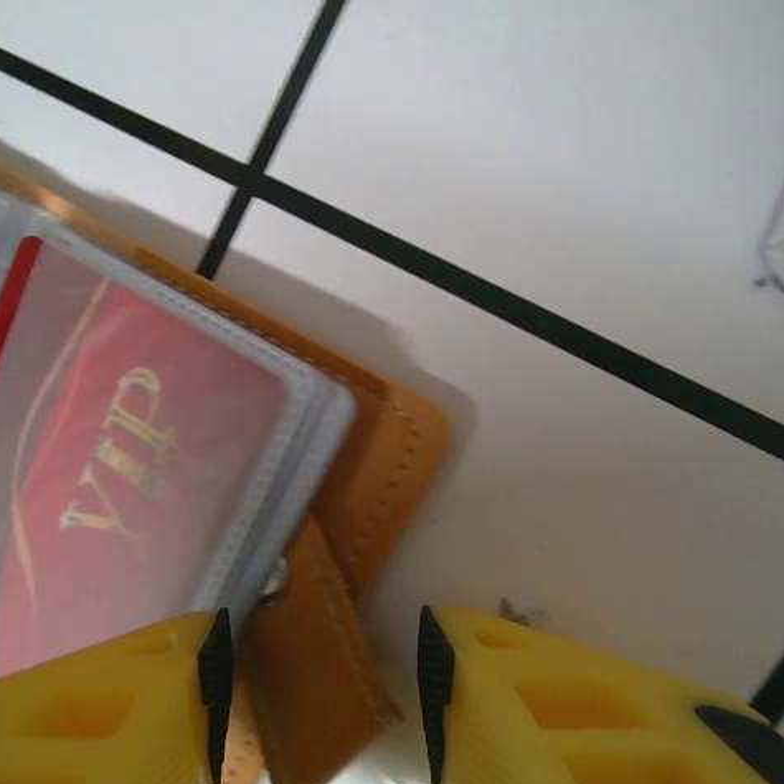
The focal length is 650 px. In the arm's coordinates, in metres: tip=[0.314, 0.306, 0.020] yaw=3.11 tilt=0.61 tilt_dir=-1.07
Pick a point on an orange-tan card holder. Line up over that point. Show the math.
Orange-tan card holder: at (312, 702)
Where the gripper would land: (327, 640)
Offset right in the image ≈ -0.004 m
Offset up in the image ≈ -0.010 m
Image right, in the arm's axes = (cos(yaw), sin(yaw)) = (cos(3.11), sin(3.11)) = (-1.000, 0.032)
Image up, in the arm's axes = (-sin(yaw), cos(yaw)) = (-0.032, -1.000)
Move = offset right * image right + offset up * image up = -0.004 * (-1.000, 0.032) + (-0.010) * (-0.032, -1.000) = (0.004, 0.010) m
New position = tip + move = (0.314, 0.306) + (0.004, 0.010) = (0.318, 0.316) m
Distance to move = sqrt(0.004^2 + 0.010^2) = 0.011 m
Lined up already (within 0.02 m)? 0.011 < 0.02, so yes
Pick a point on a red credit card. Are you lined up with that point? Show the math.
Red credit card: at (103, 477)
Where the gripper would land: (327, 640)
Offset right in the image ≈ -0.034 m
Offset up in the image ≈ 0.024 m
Image right, in the arm's axes = (cos(yaw), sin(yaw)) = (cos(3.11), sin(3.11)) = (-1.000, 0.032)
Image up, in the arm's axes = (-sin(yaw), cos(yaw)) = (-0.032, -1.000)
Move = offset right * image right + offset up * image up = -0.034 * (-1.000, 0.032) + 0.024 * (-0.032, -1.000) = (0.033, -0.025) m
New position = tip + move = (0.314, 0.306) + (0.033, -0.025) = (0.347, 0.281) m
Distance to move = sqrt(0.033^2 + (-0.025)^2) = 0.041 m
Lined up (within 0.02 m)? 0.041 >= 0.02, so no
